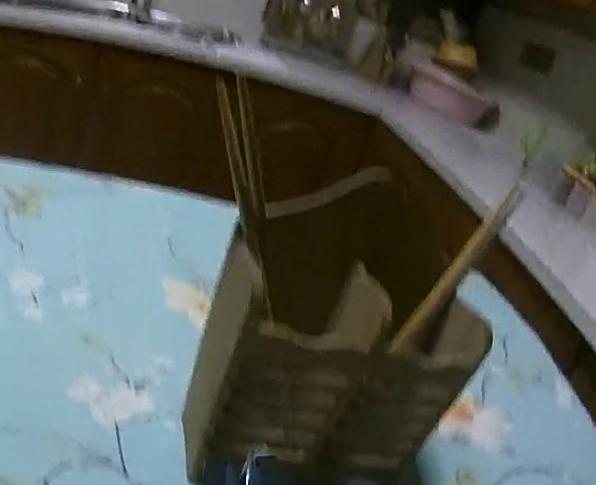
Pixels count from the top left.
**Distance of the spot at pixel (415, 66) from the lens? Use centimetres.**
Around 183cm.

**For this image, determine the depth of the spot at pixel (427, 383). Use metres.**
Depth: 0.30m.

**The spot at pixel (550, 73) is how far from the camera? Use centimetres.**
The camera is 166cm from the spot at pixel (550, 73).

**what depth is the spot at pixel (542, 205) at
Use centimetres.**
The spot at pixel (542, 205) sits about 117cm away.

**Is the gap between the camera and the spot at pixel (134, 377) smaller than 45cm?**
Yes.

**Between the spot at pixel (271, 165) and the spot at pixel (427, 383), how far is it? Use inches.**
That's roughly 48in.

